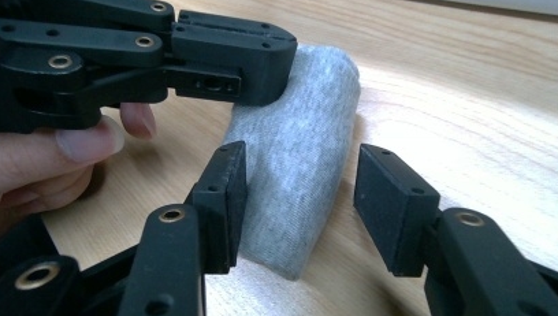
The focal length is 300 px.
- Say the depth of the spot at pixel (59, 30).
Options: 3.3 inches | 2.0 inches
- 3.3 inches
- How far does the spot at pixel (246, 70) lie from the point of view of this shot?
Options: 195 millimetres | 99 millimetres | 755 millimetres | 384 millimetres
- 99 millimetres
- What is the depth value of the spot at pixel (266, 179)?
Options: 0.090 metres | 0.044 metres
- 0.090 metres
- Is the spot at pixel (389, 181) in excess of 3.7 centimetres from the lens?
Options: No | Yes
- Yes
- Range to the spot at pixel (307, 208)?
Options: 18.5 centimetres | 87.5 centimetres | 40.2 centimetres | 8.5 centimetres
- 8.5 centimetres
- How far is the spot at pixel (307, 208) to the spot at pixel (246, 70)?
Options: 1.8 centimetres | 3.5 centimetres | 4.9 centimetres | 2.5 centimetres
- 4.9 centimetres
